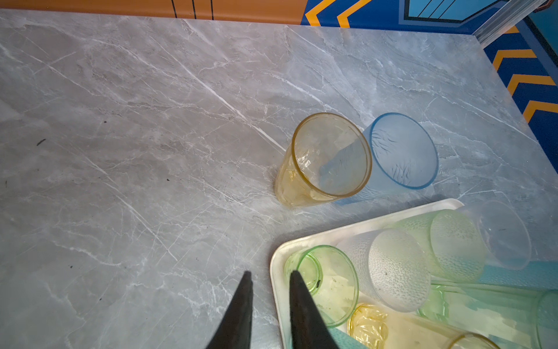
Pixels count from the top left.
> Distance from the jaw tips to the tray @ <332, 236> along the approach axis?
Roughly 16.5 centimeters
> The gripper must shift which way to line up with the tray @ <332, 236>, left or right?
Right
